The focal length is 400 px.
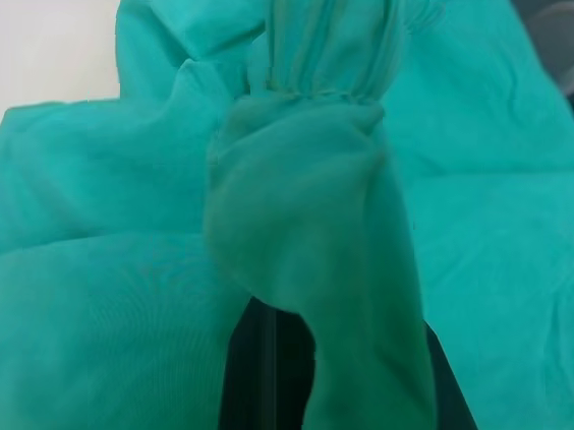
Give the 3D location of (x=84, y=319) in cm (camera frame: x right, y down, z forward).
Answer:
(-5.1, 2.6, 10.0)

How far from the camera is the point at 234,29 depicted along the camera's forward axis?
11.8cm

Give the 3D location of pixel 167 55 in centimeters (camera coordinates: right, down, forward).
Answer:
(-3.8, -5.0, 12.6)

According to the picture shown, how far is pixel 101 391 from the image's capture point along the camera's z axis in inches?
3.69

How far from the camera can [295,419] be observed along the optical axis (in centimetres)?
6.1

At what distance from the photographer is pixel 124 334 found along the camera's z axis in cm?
9.7

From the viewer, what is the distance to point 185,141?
0.11m

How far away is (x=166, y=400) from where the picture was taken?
92 mm

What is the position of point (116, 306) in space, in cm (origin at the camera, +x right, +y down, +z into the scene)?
(-4.2, 2.3, 9.9)

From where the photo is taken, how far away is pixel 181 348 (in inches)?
3.69

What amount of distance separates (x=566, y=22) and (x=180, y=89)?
0.35 metres

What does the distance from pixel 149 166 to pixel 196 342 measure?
52mm

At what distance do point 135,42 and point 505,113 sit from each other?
122 mm

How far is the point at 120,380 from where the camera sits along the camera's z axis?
9.4cm

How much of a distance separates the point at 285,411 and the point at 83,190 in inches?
3.53

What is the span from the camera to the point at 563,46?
12.87 inches

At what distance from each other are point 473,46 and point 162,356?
0.423ft

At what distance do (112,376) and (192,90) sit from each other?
7.8 cm
